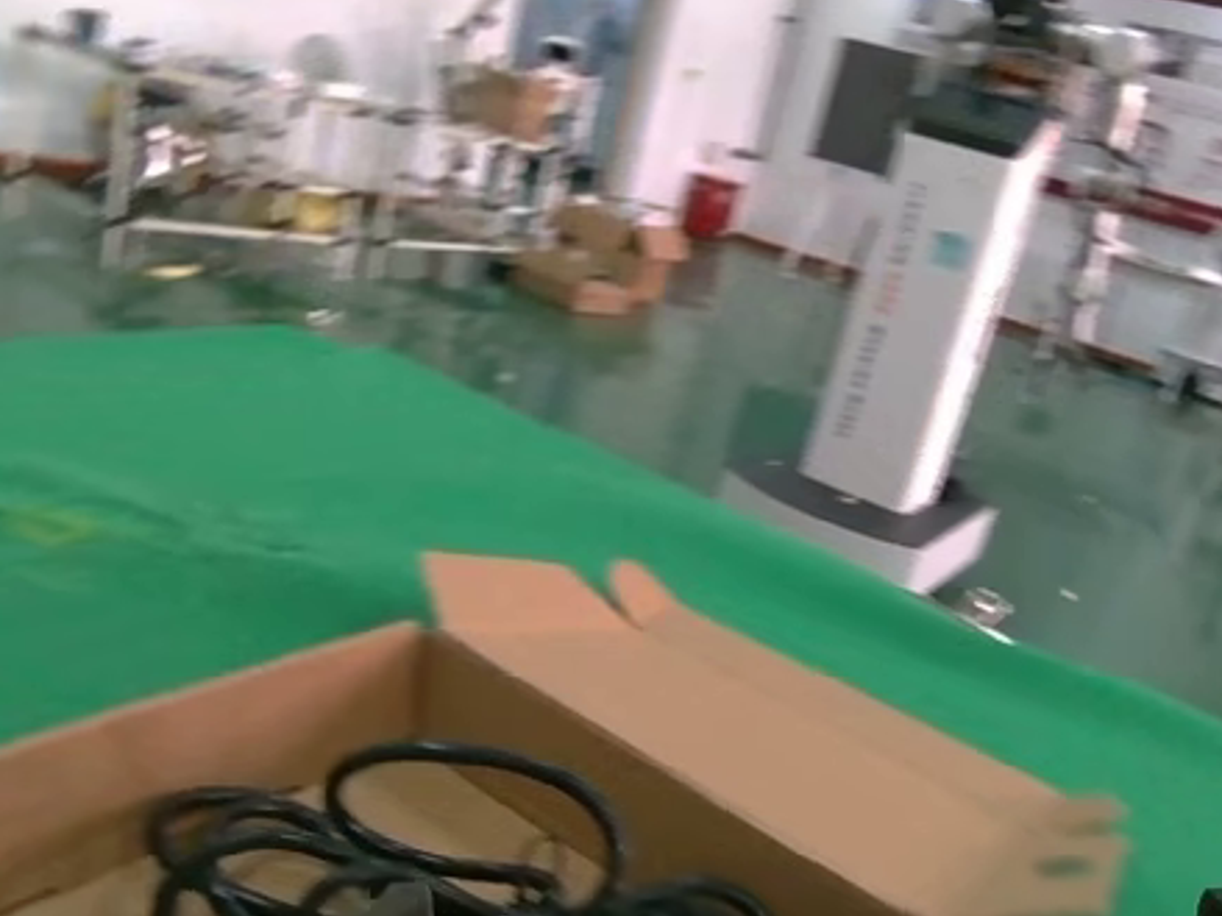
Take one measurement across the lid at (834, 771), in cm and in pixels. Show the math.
Physical size: about 30.6 cm
Edge pixels: (427, 569), (1105, 906)
Size in the image = sqrt((1105 - 427)^2 + (906 - 569)^2) = 757 px
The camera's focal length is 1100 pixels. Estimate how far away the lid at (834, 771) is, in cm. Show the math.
Depth = focal length * physical size / size in the image = 1100 * 30.6 / 757 = 44.5 cm
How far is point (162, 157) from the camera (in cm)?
423.1
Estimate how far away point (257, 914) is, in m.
0.325
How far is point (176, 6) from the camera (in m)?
4.358
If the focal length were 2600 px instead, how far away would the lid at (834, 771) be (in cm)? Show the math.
Depth = focal length * physical size / size in the image = 2600 * 30.6 / 757 = 105.1 cm
